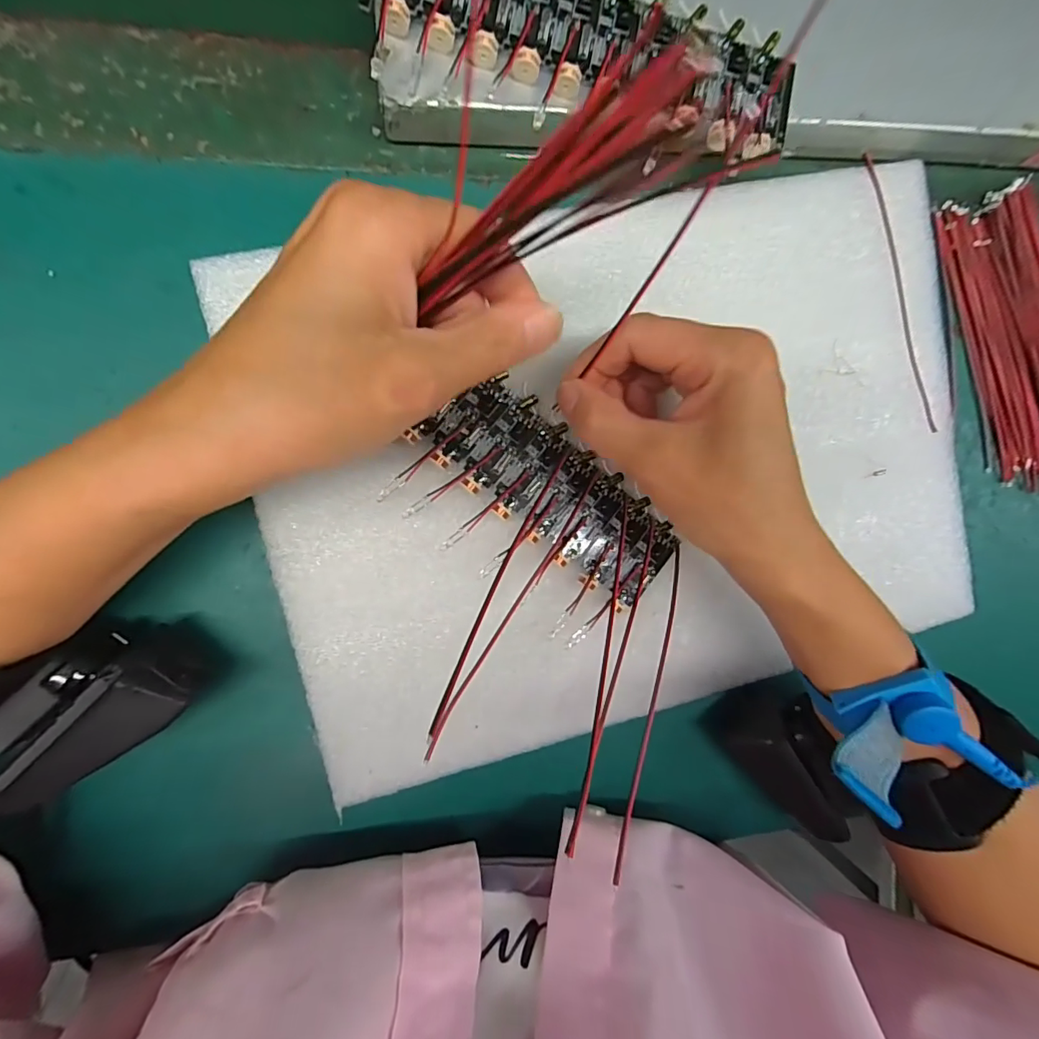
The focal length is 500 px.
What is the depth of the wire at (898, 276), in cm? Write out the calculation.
Edge pixels: (870, 157), (931, 433)
Physical size ≈ 13.0 cm
Size in pixels = sqrt((931 - 870)^2 + (433 - 157)^2) = 283 px
Distance from the camera = focal length * physical size / size in pixels = 500 * 13.0 / 283 = 23.0 cm
